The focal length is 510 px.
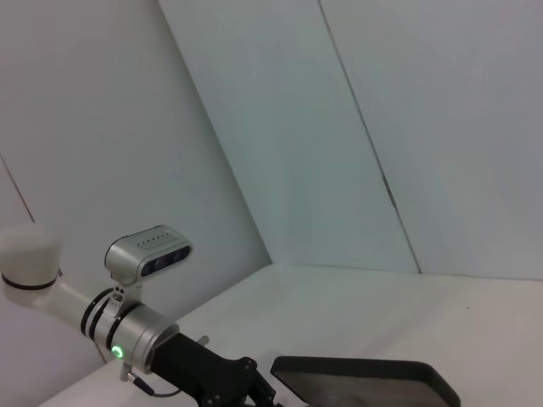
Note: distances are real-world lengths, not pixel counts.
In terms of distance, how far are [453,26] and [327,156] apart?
0.286 metres

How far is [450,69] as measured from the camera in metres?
0.570

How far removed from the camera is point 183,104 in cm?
101.0

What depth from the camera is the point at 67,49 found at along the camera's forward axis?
0.900m

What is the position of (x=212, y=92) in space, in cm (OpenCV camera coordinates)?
(-11.9, -20.6, 94.4)

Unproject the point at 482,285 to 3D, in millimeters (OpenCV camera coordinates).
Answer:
(263, 103, 665)

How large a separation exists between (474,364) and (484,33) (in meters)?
0.333

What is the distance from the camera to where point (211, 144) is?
3.410 ft

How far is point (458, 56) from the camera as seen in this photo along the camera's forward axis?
0.556 m

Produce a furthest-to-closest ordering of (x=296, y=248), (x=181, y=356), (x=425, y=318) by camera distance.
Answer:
(x=296, y=248) → (x=425, y=318) → (x=181, y=356)

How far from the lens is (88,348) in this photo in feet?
2.968

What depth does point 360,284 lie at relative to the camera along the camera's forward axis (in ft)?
2.638

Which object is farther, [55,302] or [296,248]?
[296,248]

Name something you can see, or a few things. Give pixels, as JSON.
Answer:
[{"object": "lid", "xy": [365, 382]}]

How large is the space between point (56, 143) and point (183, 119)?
0.779 feet

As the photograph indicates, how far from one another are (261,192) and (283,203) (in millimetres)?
60

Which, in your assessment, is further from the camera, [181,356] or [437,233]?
[437,233]

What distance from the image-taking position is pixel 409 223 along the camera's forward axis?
720mm
